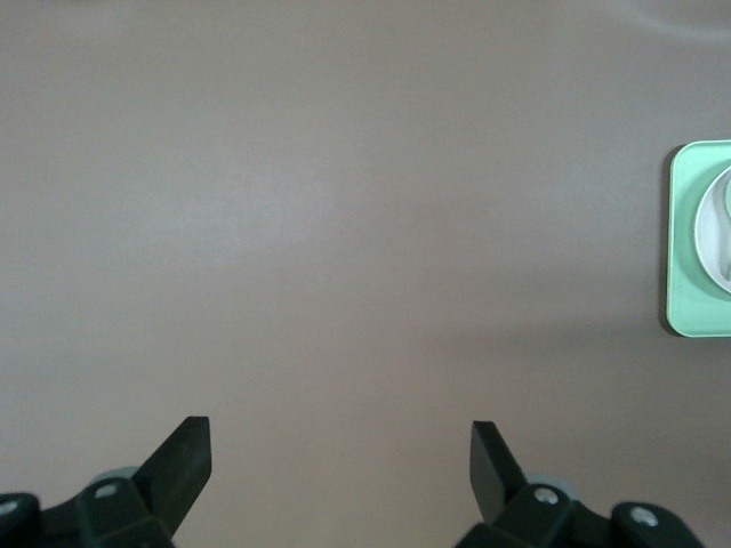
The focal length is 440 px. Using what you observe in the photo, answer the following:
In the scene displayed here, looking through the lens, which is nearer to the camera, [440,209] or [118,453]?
[440,209]

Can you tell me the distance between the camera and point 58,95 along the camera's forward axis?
62.7cm

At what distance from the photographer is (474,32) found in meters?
0.598

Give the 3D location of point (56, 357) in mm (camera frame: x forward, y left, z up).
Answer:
(657, 468, -118)

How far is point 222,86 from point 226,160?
10.3 centimetres

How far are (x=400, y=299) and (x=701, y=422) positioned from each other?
46.2 cm

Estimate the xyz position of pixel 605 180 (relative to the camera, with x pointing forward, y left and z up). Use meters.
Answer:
(0.605, -0.326, 0.135)

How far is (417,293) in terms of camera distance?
0.626 metres

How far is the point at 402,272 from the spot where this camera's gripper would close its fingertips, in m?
0.470

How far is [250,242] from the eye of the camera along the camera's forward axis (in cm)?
63.2

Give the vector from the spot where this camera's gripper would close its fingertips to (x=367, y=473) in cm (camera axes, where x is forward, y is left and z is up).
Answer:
(48.4, -0.8, -22.3)

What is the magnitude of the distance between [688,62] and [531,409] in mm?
517

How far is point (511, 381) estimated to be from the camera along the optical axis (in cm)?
63.0

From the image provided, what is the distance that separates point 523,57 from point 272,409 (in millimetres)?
608

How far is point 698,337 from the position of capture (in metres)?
0.613

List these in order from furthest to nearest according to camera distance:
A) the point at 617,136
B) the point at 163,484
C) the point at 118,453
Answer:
the point at 118,453, the point at 617,136, the point at 163,484

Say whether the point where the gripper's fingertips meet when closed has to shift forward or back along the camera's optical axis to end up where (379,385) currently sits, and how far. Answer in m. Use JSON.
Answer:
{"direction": "forward", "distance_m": 0.474}

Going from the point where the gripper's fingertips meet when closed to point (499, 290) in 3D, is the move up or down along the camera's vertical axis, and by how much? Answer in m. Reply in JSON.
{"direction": "up", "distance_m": 0.046}

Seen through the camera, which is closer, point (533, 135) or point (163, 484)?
point (163, 484)

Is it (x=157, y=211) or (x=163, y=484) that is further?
(x=157, y=211)

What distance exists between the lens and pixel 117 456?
26.15 inches

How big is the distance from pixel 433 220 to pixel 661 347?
14.48 inches

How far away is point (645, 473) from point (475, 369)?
28.8cm

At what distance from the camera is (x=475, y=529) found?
8.9cm

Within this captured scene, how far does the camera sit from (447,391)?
63.4cm

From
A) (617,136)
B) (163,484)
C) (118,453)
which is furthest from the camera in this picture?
(118,453)

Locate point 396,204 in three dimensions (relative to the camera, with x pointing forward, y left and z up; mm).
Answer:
(619, -39, 103)
